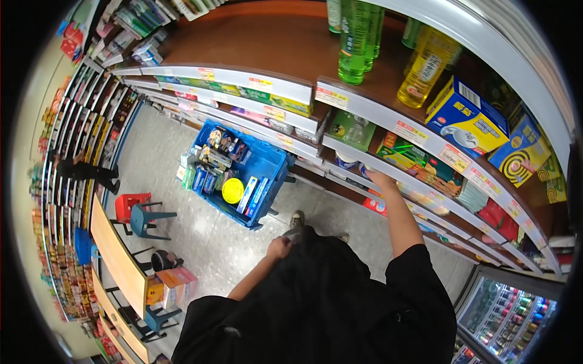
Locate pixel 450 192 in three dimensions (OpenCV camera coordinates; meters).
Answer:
(0.475, 0.022, 0.439)

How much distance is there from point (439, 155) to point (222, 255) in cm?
201.8

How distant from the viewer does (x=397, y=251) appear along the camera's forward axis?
1.348 ft

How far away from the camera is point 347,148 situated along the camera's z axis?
53.0cm

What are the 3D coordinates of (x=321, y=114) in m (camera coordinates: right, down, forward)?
(0.061, -0.189, 0.471)

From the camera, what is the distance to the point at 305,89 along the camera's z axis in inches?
12.99

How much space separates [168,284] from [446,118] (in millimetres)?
2188

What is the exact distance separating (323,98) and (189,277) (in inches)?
88.80

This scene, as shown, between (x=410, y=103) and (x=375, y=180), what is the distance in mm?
366

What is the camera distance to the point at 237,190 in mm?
992

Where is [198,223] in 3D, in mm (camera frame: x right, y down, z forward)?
(-1093, 421, 1812)

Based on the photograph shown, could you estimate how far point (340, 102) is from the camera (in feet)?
1.01

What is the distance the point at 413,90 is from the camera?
221 millimetres

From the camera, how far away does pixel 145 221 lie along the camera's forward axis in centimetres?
148.1

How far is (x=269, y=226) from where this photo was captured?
64.15 inches

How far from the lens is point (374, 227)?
1.52 m

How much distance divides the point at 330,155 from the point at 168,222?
7.177 ft

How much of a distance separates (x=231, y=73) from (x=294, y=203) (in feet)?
4.38
